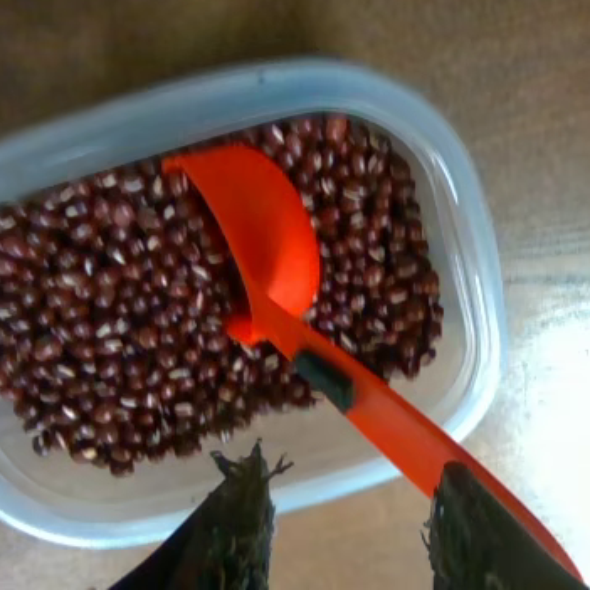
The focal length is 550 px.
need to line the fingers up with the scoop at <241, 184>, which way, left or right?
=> left
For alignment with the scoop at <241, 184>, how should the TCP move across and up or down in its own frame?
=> 3.2 centimeters to the left, 3.5 centimeters up
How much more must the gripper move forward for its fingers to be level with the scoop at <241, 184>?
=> 7.5 centimeters
